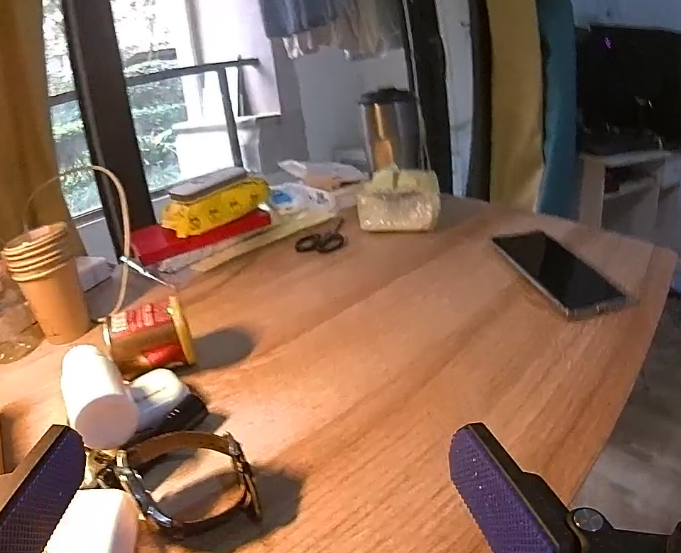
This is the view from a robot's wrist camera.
(1) Along the viewing direction, how far away is the white bottle at (93, 397) (cm)?
Solution: Its depth is about 21 centimetres.
(2) closer to camera: the white charger at (93, 544) or the white case at (160, 394)?
Solution: The white charger, I think.
(3) How much distance separates the camera from the surface at (86, 425) (cm)?
Solution: That's 21 centimetres.
(4) What's the depth of the red can at (149, 334) in this frame (cm)?
Solution: It's about 30 centimetres away.
(5) How far is it from the white case at (160, 394) over to the phone at (561, 272) (cm)?
Solution: About 37 centimetres, straight-line.
(6) How far from the red can at (149, 334) is the wristwatch at (196, 485) (cm)?
Solution: That's roughly 13 centimetres.
(7) Depth reading at the phone at (561, 272) (cm)?
Solution: It's roughly 39 centimetres from the lens.
(8) Depth to the wristwatch at (196, 485), please. [cm]
Solution: It's roughly 22 centimetres from the lens.
